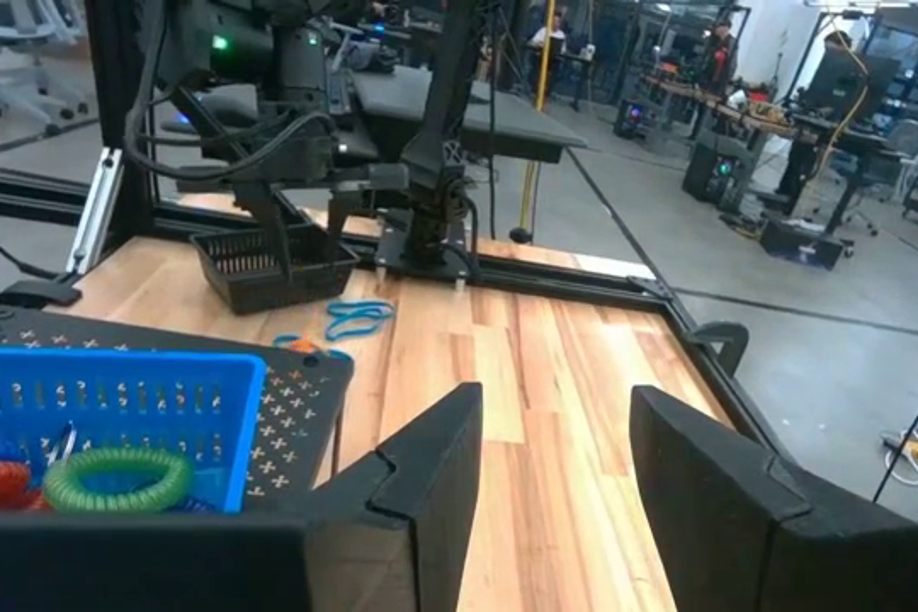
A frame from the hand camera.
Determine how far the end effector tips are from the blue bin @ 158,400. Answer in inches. 8.2
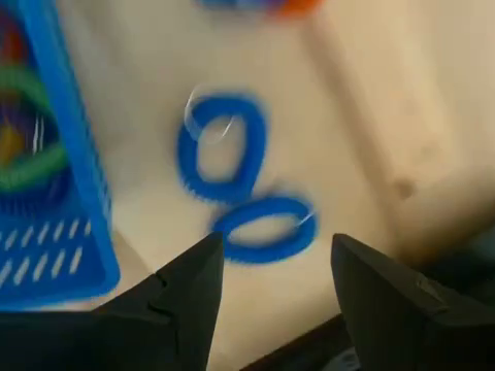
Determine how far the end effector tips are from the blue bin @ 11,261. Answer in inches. 4.7
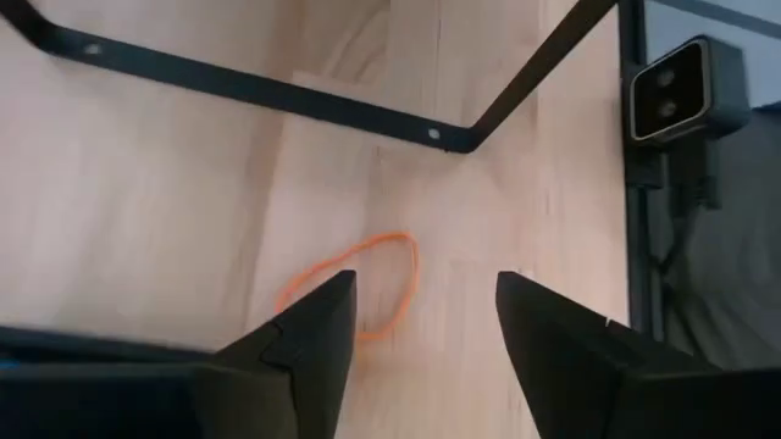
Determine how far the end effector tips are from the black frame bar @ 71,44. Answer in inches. 8.1
